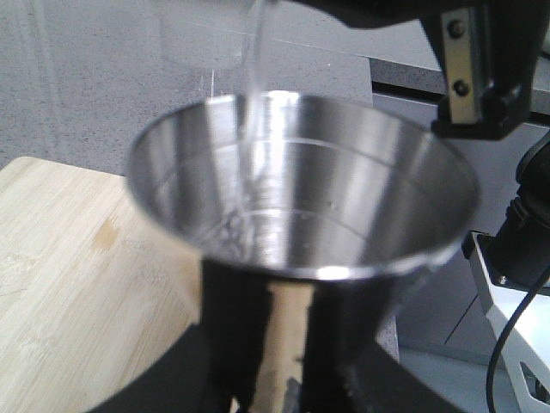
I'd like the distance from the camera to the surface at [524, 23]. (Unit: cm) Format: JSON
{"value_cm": 10.5}
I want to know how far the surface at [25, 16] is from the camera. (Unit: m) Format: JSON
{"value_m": 0.644}
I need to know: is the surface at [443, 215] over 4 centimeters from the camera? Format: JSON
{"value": true}
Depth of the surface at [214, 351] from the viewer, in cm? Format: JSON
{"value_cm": 7.1}
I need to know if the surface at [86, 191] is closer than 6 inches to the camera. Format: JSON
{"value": false}
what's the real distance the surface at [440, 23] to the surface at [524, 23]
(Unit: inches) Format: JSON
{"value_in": 0.8}
